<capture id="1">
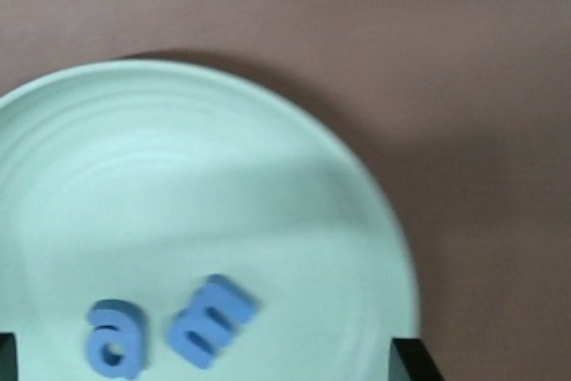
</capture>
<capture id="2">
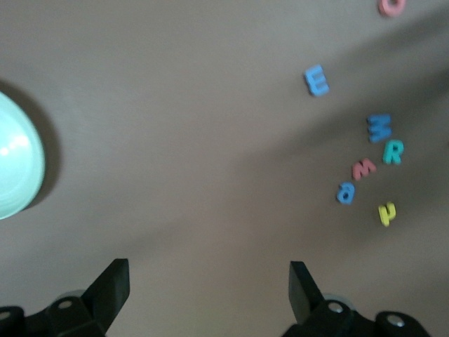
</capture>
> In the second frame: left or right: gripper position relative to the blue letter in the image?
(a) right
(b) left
(b)
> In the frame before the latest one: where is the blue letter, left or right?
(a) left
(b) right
(a)
